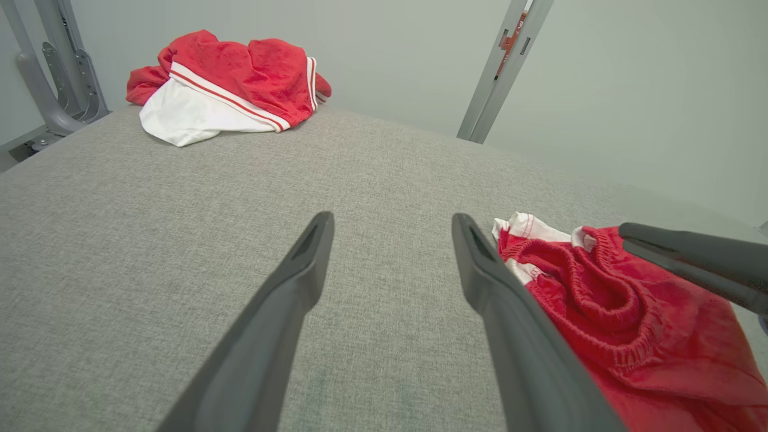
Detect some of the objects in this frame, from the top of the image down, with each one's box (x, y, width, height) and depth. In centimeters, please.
red and white jersey: [127, 30, 204, 116]; 33.3 cm
red and white jersey: [493, 213, 275, 218]; 16.5 cm

